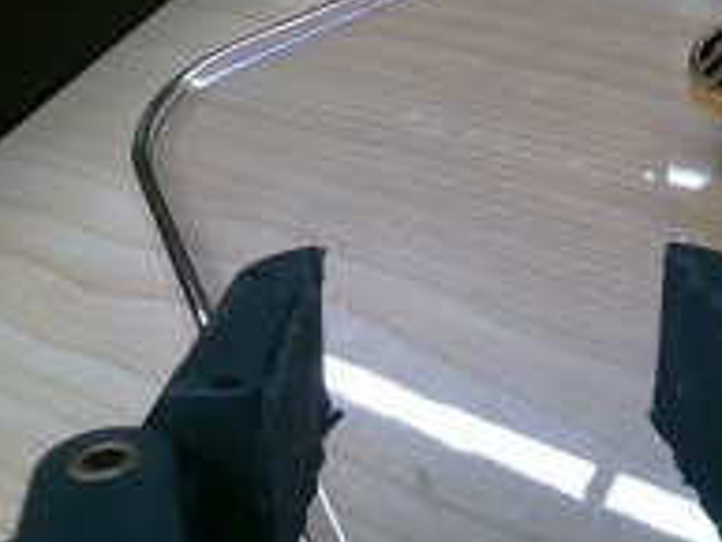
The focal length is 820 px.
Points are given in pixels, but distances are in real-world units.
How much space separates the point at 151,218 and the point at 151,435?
14.4 centimetres

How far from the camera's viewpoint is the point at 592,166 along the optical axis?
185 millimetres

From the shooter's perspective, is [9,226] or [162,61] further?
[162,61]

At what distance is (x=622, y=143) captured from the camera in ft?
0.616

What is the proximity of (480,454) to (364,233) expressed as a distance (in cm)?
6.2

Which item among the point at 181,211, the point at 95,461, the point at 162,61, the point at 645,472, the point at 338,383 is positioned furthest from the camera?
the point at 162,61

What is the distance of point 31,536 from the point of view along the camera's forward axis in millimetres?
60

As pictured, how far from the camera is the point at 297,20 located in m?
0.249

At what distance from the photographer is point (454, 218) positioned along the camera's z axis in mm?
184

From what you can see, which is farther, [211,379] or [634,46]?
[634,46]

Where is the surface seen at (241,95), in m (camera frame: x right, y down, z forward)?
(-0.033, -0.050, 0.233)

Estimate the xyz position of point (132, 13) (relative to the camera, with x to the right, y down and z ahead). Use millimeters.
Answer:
(-73, -84, 267)

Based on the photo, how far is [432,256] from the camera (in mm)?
179

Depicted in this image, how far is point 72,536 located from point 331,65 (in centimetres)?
19.0

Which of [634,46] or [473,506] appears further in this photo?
[634,46]

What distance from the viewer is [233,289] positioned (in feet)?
0.298

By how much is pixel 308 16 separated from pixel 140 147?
0.221 feet

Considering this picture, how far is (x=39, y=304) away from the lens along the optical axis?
197 mm

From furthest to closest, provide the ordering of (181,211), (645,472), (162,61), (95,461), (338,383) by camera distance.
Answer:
(162,61)
(181,211)
(338,383)
(645,472)
(95,461)

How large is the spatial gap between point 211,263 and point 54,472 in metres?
0.128

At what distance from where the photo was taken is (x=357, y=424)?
156 millimetres

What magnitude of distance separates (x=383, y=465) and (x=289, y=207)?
0.242 ft

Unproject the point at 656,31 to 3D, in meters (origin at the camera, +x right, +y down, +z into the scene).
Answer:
(0.080, -0.064, 0.211)
